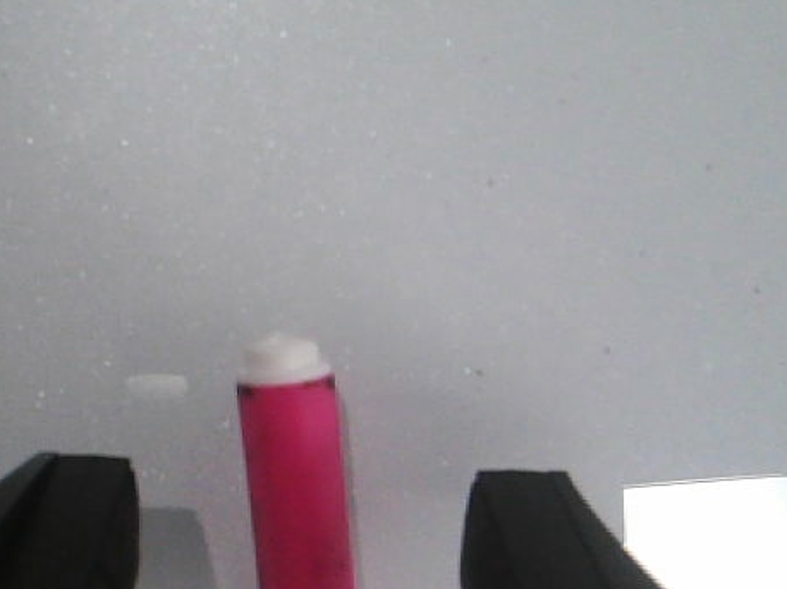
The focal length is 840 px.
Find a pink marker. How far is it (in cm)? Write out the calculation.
Location: (286, 383)
Opposite edges: (258, 564), (351, 554)
Size in pixels = sqrt((351 - 258)**2 + (564 - 554)**2) = 94 px
Actual size ~ 1.5 cm
Depth = focal length * actual size / size in pixels = 840 * 1.5 / 94 = 13.4 cm
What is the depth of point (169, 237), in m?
0.141
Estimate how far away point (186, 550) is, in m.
0.143
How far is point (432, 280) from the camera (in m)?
0.140
